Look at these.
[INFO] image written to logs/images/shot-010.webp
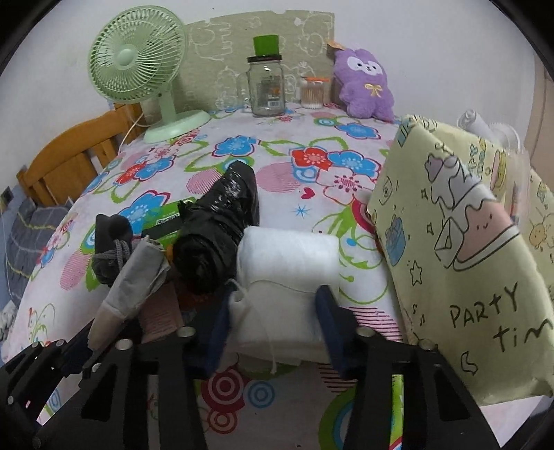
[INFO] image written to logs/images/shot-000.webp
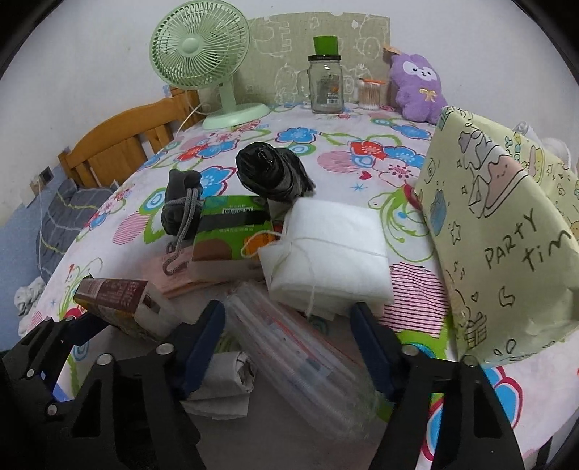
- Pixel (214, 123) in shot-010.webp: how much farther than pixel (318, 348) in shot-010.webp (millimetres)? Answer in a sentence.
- The front-to-back separation from pixel (318, 348) in shot-010.webp back to pixel (214, 123) in shot-010.webp is 308 millimetres.
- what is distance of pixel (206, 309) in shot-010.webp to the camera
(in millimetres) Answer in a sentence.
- Seen from the camera, pixel (206, 309) in shot-010.webp lies at a depth of 93 millimetres.
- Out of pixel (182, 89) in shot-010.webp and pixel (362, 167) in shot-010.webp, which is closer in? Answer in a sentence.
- The nearer to the camera, of pixel (182, 89) in shot-010.webp and pixel (362, 167) in shot-010.webp, is pixel (362, 167) in shot-010.webp.
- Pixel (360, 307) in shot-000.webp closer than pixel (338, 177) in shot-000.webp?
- yes
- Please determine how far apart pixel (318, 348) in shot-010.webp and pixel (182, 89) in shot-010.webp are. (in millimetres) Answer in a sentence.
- The distance of pixel (318, 348) in shot-010.webp from pixel (182, 89) in shot-010.webp is about 639 millimetres.
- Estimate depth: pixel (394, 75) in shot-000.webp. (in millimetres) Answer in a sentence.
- Looking through the camera, pixel (394, 75) in shot-000.webp is about 364 millimetres away.
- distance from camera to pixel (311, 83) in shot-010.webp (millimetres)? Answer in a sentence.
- By my estimate, pixel (311, 83) in shot-010.webp is 384 millimetres from the camera.
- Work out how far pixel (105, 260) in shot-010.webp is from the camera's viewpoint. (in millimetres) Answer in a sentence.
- The camera's distance to pixel (105, 260) in shot-010.webp comes out to 120 millimetres.
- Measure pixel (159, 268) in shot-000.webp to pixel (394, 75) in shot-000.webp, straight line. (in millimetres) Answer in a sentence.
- The distance from pixel (159, 268) in shot-000.webp to pixel (394, 75) in shot-000.webp is 594 millimetres.
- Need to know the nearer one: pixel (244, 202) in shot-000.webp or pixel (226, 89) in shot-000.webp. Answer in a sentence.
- Looking at pixel (244, 202) in shot-000.webp and pixel (226, 89) in shot-000.webp, what sits nearer the lens is pixel (244, 202) in shot-000.webp.
